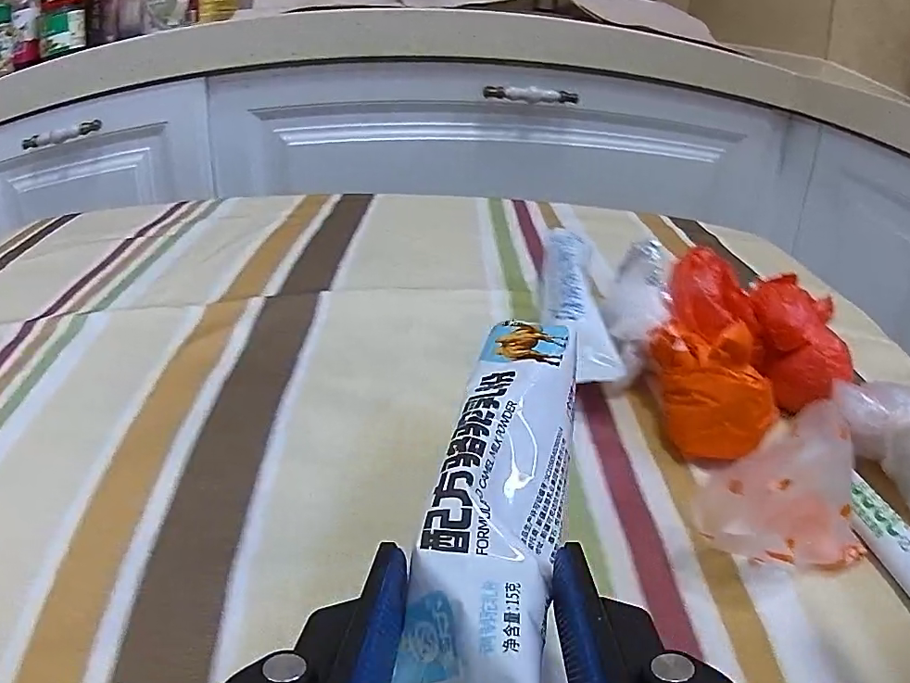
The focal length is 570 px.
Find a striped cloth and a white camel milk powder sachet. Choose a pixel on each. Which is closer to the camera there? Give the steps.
Striped cloth: at (64, 424), depth ≈ 19.1 cm
White camel milk powder sachet: at (499, 499), depth ≈ 12.2 cm
Comparison: 12.2 < 19.1
Closer to the camera: white camel milk powder sachet
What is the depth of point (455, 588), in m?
0.107
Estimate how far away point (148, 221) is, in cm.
40.3
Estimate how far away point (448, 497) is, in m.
0.123
